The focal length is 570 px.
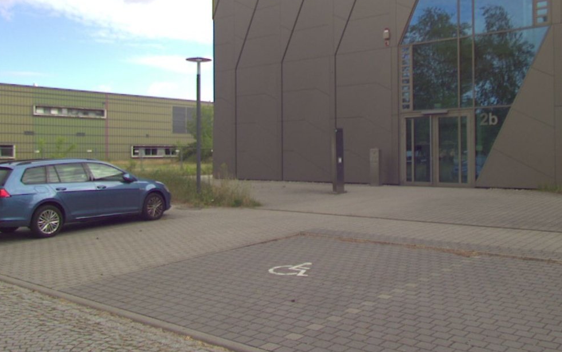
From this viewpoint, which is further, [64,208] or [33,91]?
[33,91]

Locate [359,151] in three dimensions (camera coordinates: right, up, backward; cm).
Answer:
(296, 92, -2147)

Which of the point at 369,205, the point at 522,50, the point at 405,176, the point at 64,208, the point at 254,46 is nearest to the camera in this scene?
the point at 64,208

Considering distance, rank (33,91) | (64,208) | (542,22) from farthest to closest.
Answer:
1. (33,91)
2. (542,22)
3. (64,208)

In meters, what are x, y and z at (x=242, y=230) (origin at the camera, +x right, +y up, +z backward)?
(-0.73, -1.01, -11.13)

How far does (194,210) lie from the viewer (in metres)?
15.0

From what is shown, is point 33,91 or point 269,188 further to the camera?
point 33,91

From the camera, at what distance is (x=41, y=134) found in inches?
2987

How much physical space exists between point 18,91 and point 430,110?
6698 centimetres

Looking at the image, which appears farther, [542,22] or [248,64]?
[248,64]

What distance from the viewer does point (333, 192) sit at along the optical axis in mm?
18082

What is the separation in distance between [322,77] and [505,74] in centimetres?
2357

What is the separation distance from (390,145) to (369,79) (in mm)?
2546

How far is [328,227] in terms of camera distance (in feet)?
37.1

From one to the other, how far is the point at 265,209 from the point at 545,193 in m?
8.00

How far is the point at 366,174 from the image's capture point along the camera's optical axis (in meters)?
21.3

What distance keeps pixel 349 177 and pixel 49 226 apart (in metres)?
12.8

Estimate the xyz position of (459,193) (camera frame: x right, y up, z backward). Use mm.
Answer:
(5223, -502, -16805)

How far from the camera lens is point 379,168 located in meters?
20.2

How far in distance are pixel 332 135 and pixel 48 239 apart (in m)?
13.3

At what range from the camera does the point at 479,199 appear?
15317mm

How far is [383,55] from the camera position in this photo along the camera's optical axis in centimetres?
2063

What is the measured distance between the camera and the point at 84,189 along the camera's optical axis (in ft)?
38.3
